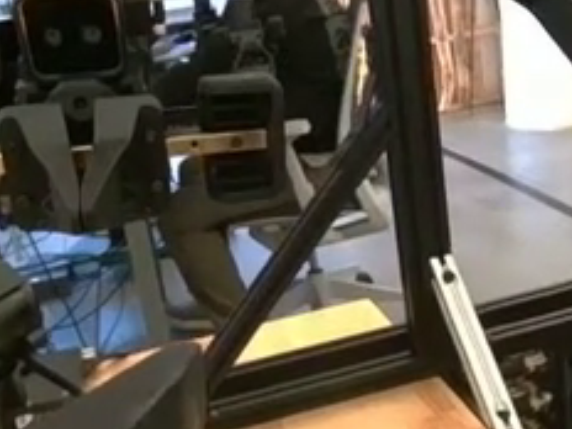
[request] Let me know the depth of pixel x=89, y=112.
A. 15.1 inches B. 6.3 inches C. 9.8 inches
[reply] A.
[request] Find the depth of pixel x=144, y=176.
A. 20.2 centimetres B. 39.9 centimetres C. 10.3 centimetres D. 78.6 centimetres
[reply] B.
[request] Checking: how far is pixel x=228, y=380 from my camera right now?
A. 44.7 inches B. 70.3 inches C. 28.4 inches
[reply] C.
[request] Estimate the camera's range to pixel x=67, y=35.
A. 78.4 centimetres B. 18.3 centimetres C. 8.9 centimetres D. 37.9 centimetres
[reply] D.
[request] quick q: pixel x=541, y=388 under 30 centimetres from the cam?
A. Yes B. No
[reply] B.
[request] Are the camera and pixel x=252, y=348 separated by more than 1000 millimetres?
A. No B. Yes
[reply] A.
